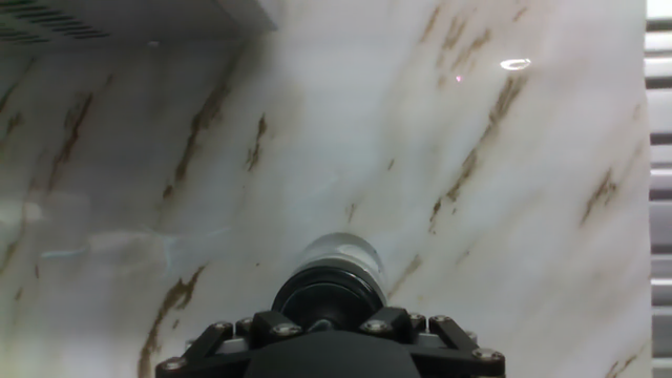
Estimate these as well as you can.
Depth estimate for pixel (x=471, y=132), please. From where the picture was taken, pixel (x=471, y=132) is about 34.8 cm away.
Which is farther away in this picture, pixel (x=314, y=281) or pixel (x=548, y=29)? Of pixel (x=314, y=281) and pixel (x=548, y=29), the more distant from the viewpoint is pixel (x=548, y=29).
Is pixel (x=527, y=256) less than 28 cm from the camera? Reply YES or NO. NO.
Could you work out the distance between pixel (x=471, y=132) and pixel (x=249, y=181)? Pixel (x=471, y=132) and pixel (x=249, y=181) are 17.0 cm apart.
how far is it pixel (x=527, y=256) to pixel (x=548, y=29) The Euclidean distance from pixel (x=527, y=256) to pixel (x=548, y=29) measures 16.4 cm.
